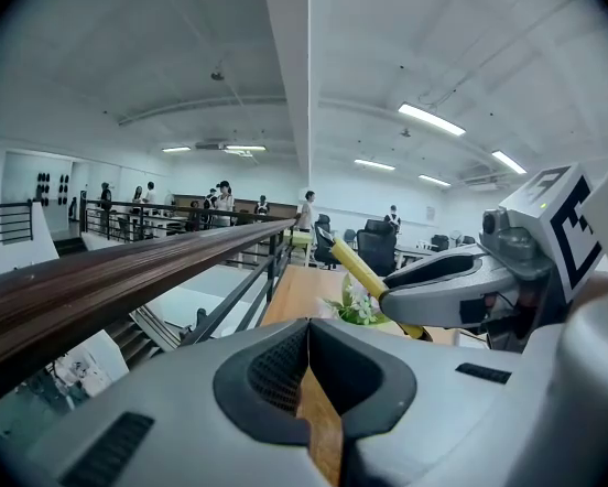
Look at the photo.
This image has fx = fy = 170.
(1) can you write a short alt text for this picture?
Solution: a wide-angle view from a robot gripper in a bright white office with a railing, desks and people in the background.
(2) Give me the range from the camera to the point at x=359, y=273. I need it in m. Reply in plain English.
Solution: The camera depth at the point at x=359, y=273 is 0.14 m.
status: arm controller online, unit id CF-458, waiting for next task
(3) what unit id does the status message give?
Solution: the unit id is CF-458.
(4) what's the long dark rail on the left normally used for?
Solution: it's for people to hold onto and to keep them from falling over the edge.
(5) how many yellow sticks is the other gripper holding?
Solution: just one
